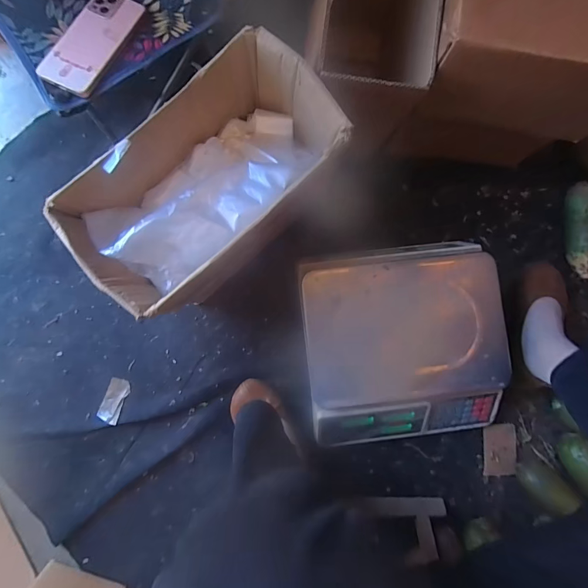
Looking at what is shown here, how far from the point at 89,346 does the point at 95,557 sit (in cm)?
37.7

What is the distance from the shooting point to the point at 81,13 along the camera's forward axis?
1.477 ft

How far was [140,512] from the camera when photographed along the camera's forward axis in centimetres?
64.3

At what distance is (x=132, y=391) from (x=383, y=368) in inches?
17.67

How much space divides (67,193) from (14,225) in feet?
1.064

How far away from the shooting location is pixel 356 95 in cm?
55.6

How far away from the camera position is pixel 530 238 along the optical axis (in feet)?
2.278

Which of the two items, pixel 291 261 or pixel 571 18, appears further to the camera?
pixel 291 261

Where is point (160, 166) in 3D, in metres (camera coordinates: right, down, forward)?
(-0.188, -0.180, 0.474)

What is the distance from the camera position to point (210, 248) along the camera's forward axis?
1.561ft

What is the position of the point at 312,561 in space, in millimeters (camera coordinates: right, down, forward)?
(32, 469, 633)

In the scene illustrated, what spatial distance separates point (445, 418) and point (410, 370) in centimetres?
13.0

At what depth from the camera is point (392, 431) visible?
0.624m

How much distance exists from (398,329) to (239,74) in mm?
446

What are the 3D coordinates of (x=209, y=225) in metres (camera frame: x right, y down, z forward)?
(-0.114, -0.094, 0.461)

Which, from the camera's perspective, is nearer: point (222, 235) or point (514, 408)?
point (222, 235)

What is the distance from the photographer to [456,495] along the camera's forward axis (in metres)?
0.674

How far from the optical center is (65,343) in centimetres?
63.3

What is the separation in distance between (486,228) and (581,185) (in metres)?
0.187

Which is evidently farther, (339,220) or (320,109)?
(339,220)

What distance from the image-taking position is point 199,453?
639mm
